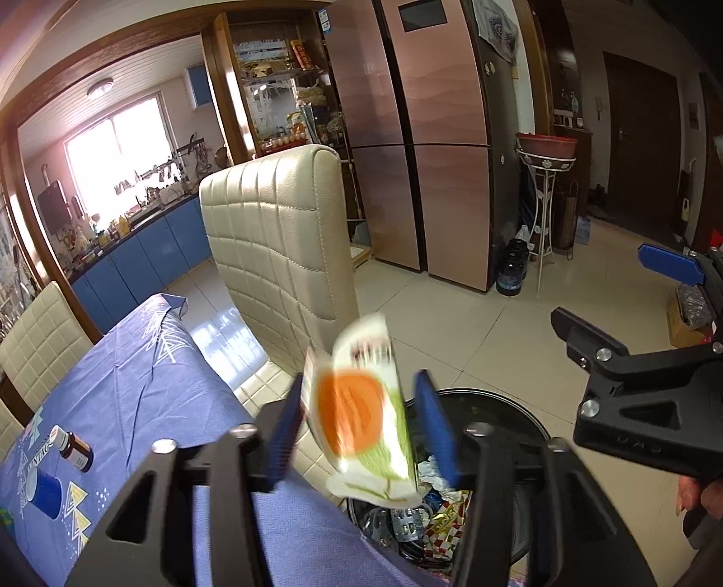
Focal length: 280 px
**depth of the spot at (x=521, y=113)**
114.2 centimeters

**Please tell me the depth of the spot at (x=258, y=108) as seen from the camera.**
147.9 centimeters

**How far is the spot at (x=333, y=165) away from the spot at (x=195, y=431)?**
30.9 centimeters

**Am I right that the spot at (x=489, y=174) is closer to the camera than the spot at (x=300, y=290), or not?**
nope

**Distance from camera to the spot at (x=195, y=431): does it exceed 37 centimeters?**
nope

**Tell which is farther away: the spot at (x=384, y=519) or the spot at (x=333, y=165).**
the spot at (x=384, y=519)

